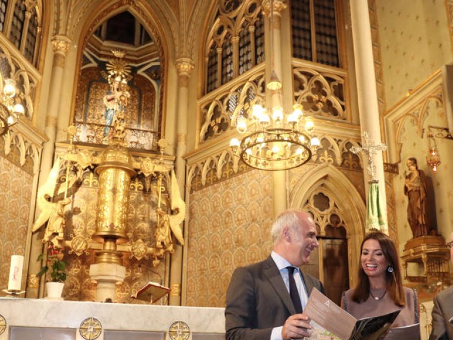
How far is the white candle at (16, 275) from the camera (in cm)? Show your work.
Edge pixels: (17, 254), (14, 290)
Physical span ≈ 33.1 cm
Span in the image = √((17 - 14)² + (290 - 254)²) = 36 px
Focal length ≈ 510 px
Distance from the camera = focal length · physical span / span in the image = 510 · 33.1 / 36 = 468.9 cm
